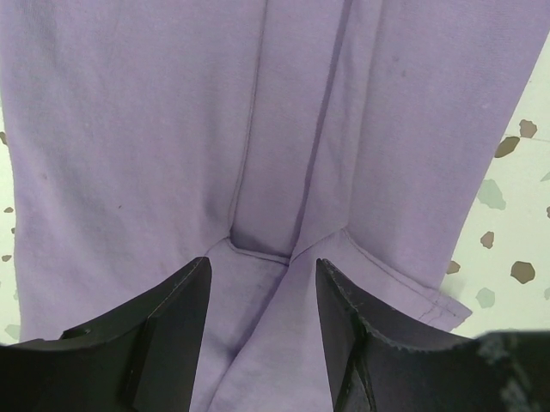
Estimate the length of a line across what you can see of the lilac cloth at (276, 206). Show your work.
Real size ≈ 24.5 cm
Edges: (15, 206), (468, 206)
Apparent size = 468 - 15 = 453 px
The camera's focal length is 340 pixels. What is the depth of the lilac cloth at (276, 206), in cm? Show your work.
Distance = focal length × real size / apparent size = 340 × 24.5 / 453 = 18.4 cm
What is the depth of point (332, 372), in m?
0.105
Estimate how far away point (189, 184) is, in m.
0.175
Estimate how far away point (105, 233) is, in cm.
18.4
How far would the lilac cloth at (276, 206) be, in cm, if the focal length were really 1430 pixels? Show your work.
Distance = focal length × real size / apparent size = 1430 × 24.5 / 453 = 77.3 cm
